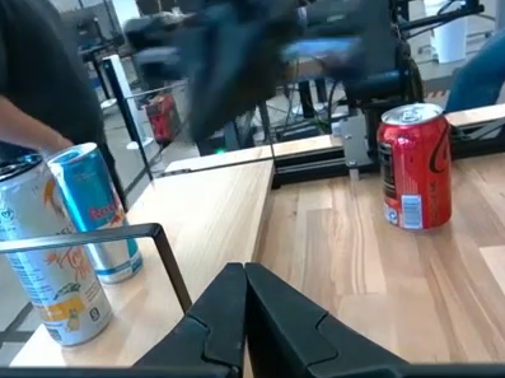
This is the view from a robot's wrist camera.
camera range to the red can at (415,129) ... 375 mm
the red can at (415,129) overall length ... 125 mm
